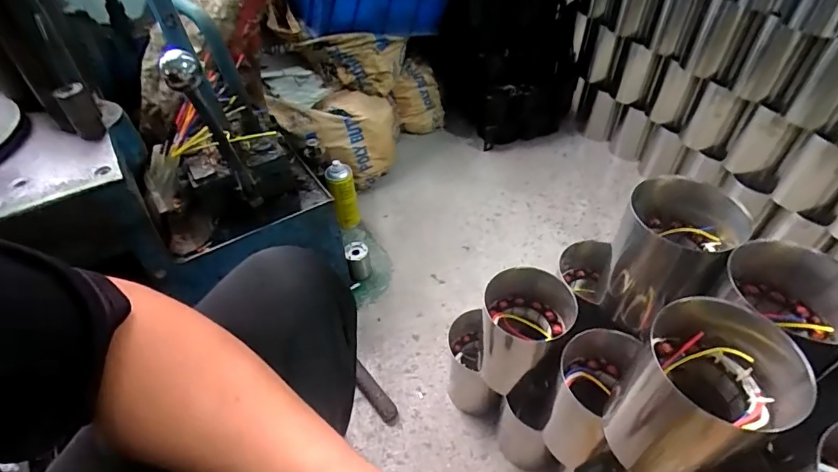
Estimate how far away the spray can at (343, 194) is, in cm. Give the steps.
Opposite edges: (334, 160), (354, 227)
True size ≈ 16.7 cm
Size in the image = √((354 - 334)² + (227 - 160)²) = 70 px
Focal length ≈ 470 px
Distance = focal length · true size / size in the image = 470 · 16.7 / 70 = 112.1 cm
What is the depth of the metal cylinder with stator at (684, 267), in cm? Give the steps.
Opposite edges: (714, 185), (611, 320)
True size ≈ 20.7 cm
Size in the image = √((714 - 611)² + (320 - 185)²) = 170 px
Distance = focal length · true size / size in the image = 470 · 20.7 / 170 = 57.2 cm
